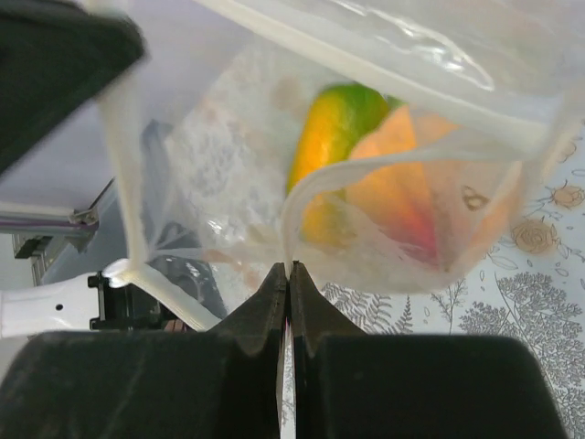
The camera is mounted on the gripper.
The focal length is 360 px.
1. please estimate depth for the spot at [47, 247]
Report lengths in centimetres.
The depth is 85.4 cm.
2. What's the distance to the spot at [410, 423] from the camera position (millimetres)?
I'd estimate 29 mm.
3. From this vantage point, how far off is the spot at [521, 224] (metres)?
Approximately 0.297 m.
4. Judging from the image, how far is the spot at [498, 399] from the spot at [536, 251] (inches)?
About 12.4 in.
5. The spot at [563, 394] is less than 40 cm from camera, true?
Yep.
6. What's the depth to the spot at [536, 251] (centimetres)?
That's 28.9 cm.
